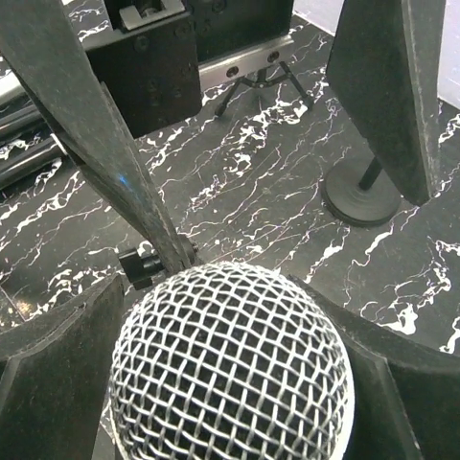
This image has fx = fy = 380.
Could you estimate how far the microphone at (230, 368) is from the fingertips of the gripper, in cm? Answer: 7.4 centimetres in a straight line.
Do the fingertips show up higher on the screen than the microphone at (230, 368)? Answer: Yes.
